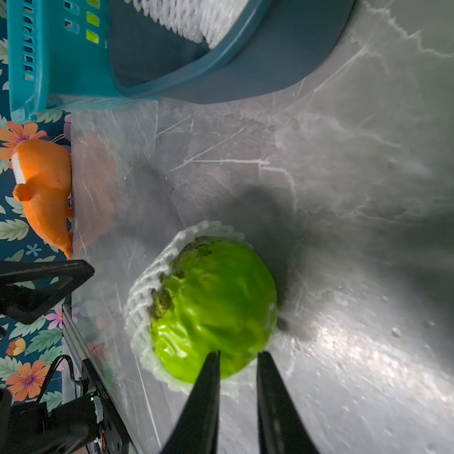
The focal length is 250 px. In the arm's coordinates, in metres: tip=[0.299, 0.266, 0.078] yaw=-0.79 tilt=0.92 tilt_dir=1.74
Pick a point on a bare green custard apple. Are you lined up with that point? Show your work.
Bare green custard apple: pixel (212, 311)
Where the gripper would land if lowered straight down: (323, 320)
Error right in the image: about -0.021 m
Error up in the image: about 0.013 m
Image right, in the arm's axes = (cos(yaw), sin(yaw)) = (cos(-0.79), sin(-0.79)) = (0.704, -0.710)
Image up, in the arm's axes = (-sin(yaw), cos(yaw)) = (0.710, 0.704)
Move = error right * image right + error up * image up = -0.021 * (0.704, -0.710) + 0.013 * (0.710, 0.704) = (-0.006, 0.024) m
Goal = tip + move = (0.299, 0.266) + (-0.006, 0.024) = (0.293, 0.290) m
Length of the move = sqrt((-0.006)^2 + 0.024^2) = 0.025 m
Lined up (within 0.02 m)? 0.025 >= 0.02, so no
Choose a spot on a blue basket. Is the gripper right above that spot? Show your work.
Blue basket: pixel (61, 76)
Where the gripper would land if lowered straight down: (323, 320)
Error right in the image: about -0.126 m
Error up in the image: about 0.139 m
Image right, in the arm's axes = (cos(yaw), sin(yaw)) = (cos(-0.79), sin(-0.79)) = (0.704, -0.710)
Image up, in the arm's axes = (-sin(yaw), cos(yaw)) = (0.710, 0.704)
Move = error right * image right + error up * image up = -0.126 * (0.704, -0.710) + 0.139 * (0.710, 0.704) = (0.010, 0.187) m
Goal = tip + move = (0.299, 0.266) + (0.010, 0.187) = (0.309, 0.453) m
Length of the move = sqrt(0.010^2 + 0.187^2) = 0.187 m
Lined up (within 0.02 m)? 0.187 >= 0.02, so no
